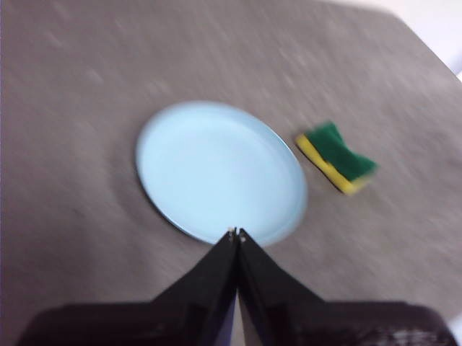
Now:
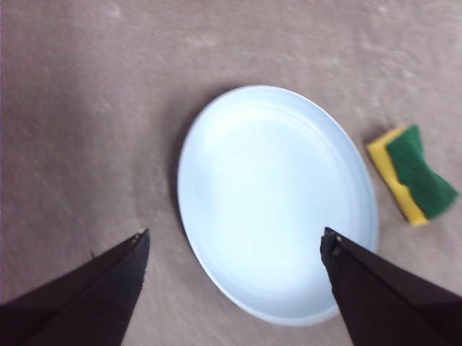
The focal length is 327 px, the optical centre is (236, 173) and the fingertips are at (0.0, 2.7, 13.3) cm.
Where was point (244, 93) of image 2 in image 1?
[186, 110]
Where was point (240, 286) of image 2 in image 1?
[196, 230]
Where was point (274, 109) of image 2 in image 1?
[214, 120]
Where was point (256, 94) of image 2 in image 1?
[197, 111]
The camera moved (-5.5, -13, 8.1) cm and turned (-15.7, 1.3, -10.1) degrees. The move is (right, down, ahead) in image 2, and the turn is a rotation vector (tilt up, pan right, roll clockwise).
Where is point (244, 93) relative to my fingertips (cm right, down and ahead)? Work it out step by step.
Same point in image 1: (186, 110)
Lens distortion: small
With the camera's turn undone = (186, 110) rotated by (15.7, -1.3, 10.1) degrees = (194, -1)
Disparity in y = -1 - 93 = -94 px
Pixels from centre = -1 - 173 = -174 px
Depth = (focal length · move down - pixels from centre · move ahead) / disparity = (327 · (-13) - (-174) · 8.1) / (-94) = (-4251 - (-1409.4)) / (-94) = -2841.6 / (-94) = 30.2 cm
Right of the camera = (x - centre x) · depth / focal length = (244 - 236) · 30.2 / 327 = 0.7 cm
Down from the camera = (y - centre y) · depth / focal length = (93 - 173) · 30.2 / 327 = -7.4 cm
Offset = (right, down, depth) - fingertips = (0.7, -7.4, 30.2) - (0.0, 2.7, 13.3) = (0.7, -10.1, 16.9) cm
Is that point where the fingertips would close? no
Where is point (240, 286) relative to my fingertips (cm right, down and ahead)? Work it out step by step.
Same point in image 1: (196, 230)
Lens distortion: small
With the camera's turn undone = (196, 230) rotated by (15.7, -1.3, 10.1) degrees = (187, 132)
Disparity in y = 132 - 286 = -154 px
Pixels from centre = 132 - 173 = -41 px
Depth = (focal length · move down - pixels from centre · move ahead) / disparity = (327 · (-13) - (-41) · 8.1) / (-154) = (-4251 - (-332.1)) / (-154) = -3918.9 / (-154) = 25.4 cm
Right of the camera = (x - centre x) · depth / focal length = (240 - 236) · 25.4 / 327 = 0.3 cm
Down from the camera = (y - centre y) · depth / focal length = (286 - 173) · 25.4 / 327 = 8.8 cm
Offset = (right, down, depth) - fingertips = (0.3, 8.8, 25.4) - (0.0, 2.7, 13.3) = (0.3, 6.1, 12.1) cm
Is that point where the fingertips would close? no
